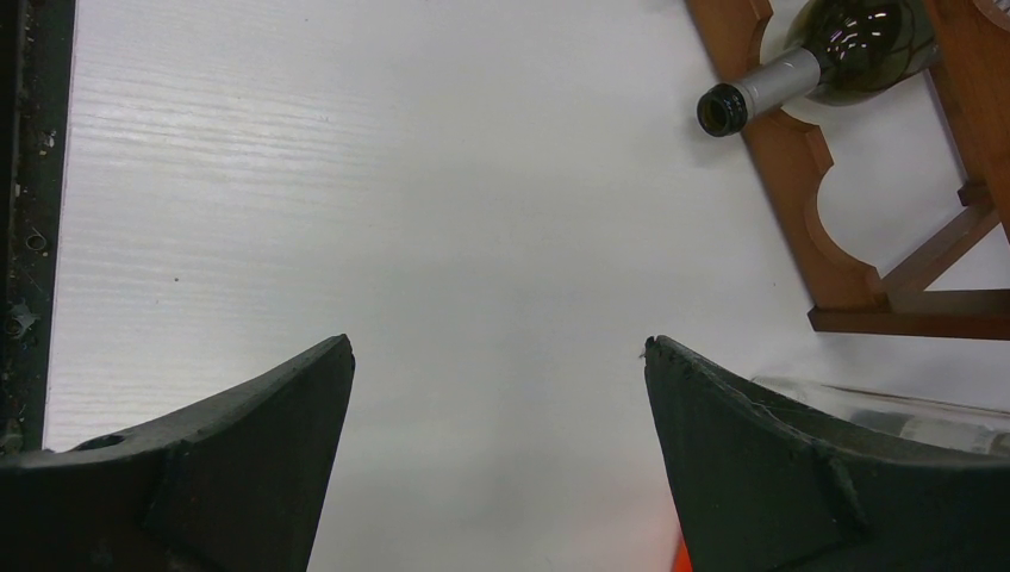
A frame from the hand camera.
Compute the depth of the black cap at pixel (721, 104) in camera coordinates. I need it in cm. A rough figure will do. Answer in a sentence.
The camera is separated from the black cap at pixel (721, 104) by 28 cm.
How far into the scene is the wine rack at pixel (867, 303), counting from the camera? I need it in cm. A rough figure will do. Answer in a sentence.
The depth of the wine rack at pixel (867, 303) is 32 cm.
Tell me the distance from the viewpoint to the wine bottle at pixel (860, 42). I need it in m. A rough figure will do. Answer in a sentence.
The wine bottle at pixel (860, 42) lies at roughly 0.30 m from the camera.
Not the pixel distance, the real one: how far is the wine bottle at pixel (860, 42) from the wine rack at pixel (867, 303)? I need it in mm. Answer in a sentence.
The direct distance between the wine bottle at pixel (860, 42) and the wine rack at pixel (867, 303) works out to 156 mm.
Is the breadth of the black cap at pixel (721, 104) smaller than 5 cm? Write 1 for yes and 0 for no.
1
